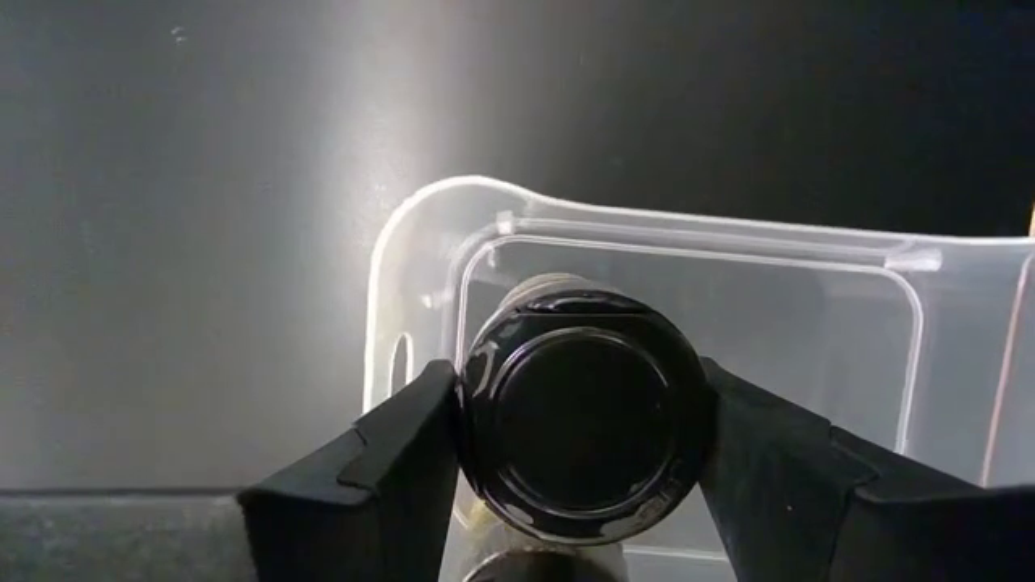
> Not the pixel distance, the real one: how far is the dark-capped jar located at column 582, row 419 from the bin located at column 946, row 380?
19.4 cm
